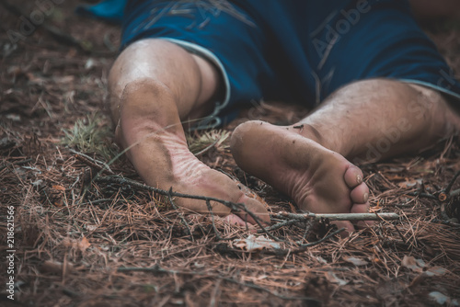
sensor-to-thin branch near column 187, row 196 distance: 74.1 centimeters.
